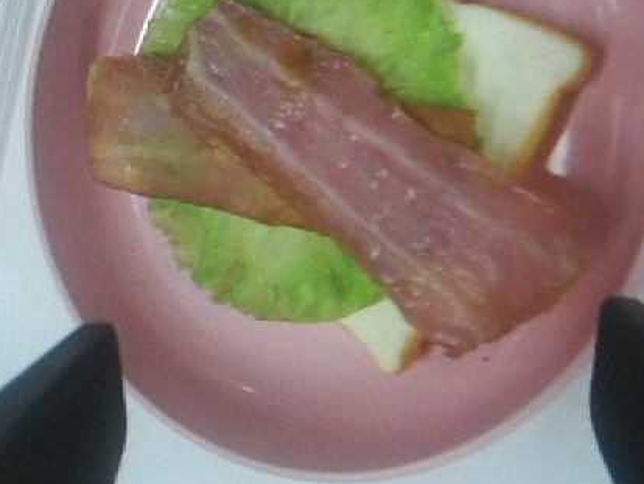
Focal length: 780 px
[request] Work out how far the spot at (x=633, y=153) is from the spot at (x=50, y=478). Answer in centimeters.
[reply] Best guess: 16.7 cm.
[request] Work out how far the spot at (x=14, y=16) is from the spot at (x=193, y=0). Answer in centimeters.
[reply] Best guess: 10.1 cm.
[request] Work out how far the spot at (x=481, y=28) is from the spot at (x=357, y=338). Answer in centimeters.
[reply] Best guess: 10.5 cm.
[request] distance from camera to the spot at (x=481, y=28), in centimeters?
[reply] It's 21.7 cm away.
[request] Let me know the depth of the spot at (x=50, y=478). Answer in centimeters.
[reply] Roughly 9.8 cm from the viewpoint.
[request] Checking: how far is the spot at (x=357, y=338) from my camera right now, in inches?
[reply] It's 10.0 in away.
